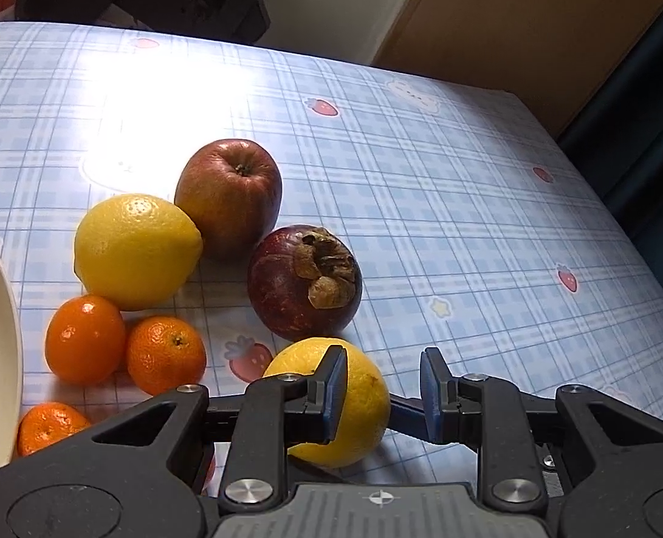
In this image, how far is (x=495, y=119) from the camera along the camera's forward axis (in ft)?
1.715

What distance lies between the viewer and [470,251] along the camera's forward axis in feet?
1.134

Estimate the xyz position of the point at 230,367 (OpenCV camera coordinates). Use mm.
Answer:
(-52, 50, 224)

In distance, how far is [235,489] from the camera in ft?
0.210

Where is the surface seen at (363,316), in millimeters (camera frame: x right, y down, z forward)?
(19, 28, 274)

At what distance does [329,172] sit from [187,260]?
16.4cm

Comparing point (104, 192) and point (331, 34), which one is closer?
point (104, 192)

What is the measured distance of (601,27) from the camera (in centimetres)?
50.1

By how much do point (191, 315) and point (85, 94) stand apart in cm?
20.3

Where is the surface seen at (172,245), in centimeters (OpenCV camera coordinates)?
(-7.2, -1.0, 19.7)

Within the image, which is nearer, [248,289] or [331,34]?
[248,289]

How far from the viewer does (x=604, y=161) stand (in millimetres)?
616

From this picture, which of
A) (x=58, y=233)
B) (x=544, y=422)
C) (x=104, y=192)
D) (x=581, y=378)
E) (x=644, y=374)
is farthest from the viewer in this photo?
(x=644, y=374)

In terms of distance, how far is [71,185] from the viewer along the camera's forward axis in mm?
245

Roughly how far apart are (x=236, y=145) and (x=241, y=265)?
6.9 cm

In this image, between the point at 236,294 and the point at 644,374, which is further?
the point at 644,374

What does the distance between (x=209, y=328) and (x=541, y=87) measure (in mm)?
613

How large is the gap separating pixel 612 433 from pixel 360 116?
0.375m

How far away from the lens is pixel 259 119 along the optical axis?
1.142 ft

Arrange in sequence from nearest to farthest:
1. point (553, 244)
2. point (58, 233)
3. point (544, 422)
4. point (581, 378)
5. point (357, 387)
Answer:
point (544, 422), point (357, 387), point (58, 233), point (581, 378), point (553, 244)

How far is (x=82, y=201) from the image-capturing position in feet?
0.796

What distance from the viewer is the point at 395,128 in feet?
1.364

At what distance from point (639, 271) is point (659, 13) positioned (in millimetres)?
396
